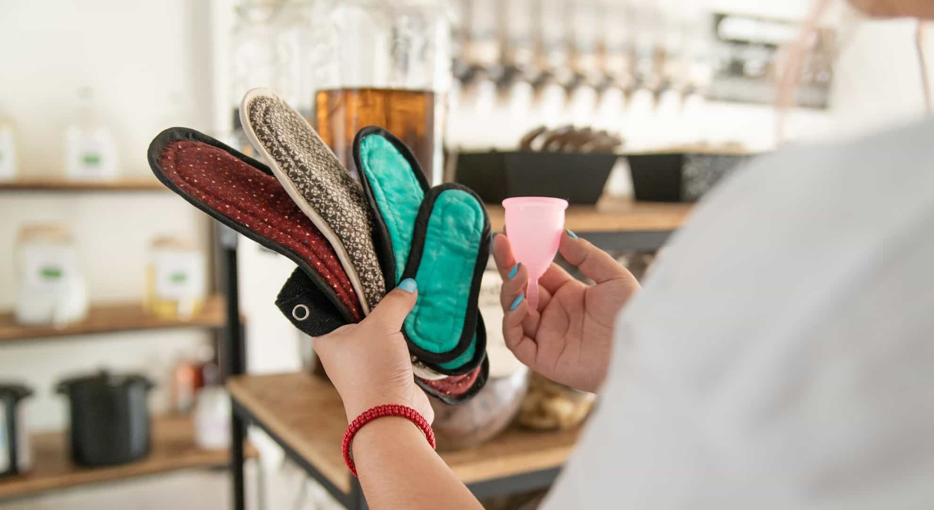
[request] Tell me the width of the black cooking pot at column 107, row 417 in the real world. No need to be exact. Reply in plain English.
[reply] It's about 0.2 m across.
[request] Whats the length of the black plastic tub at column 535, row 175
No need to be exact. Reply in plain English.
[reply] It measures roughly 0.3 m.
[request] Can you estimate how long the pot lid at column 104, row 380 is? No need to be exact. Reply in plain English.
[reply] Roughly 0.2 m.
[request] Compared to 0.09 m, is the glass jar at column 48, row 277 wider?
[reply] yes
